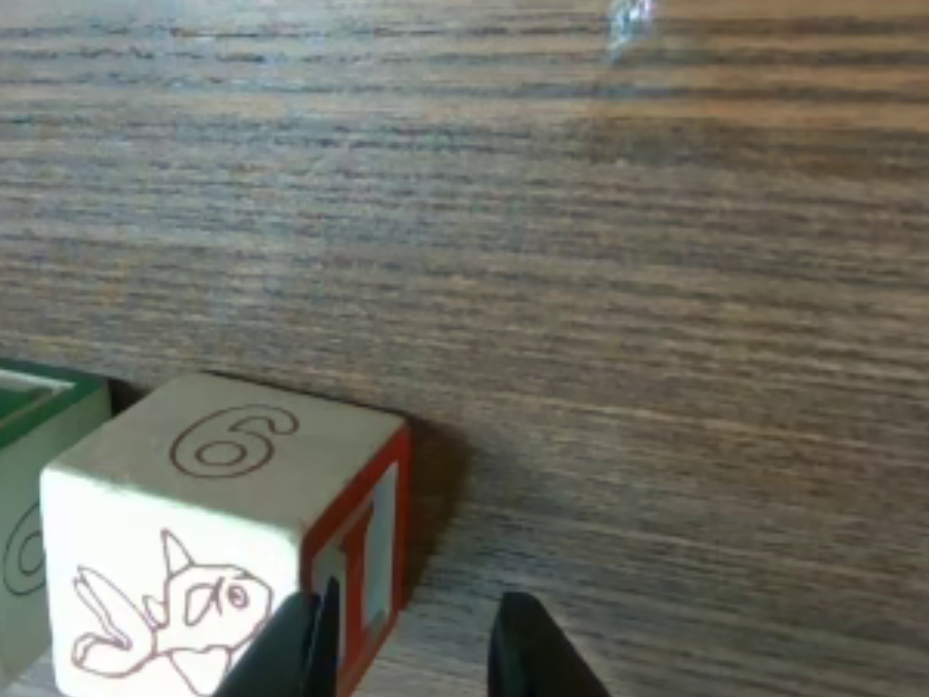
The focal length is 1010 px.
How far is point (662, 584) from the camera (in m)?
0.114
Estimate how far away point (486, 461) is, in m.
0.117
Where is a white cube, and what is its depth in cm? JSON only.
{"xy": [226, 501], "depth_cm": 10.0}
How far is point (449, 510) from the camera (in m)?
0.121
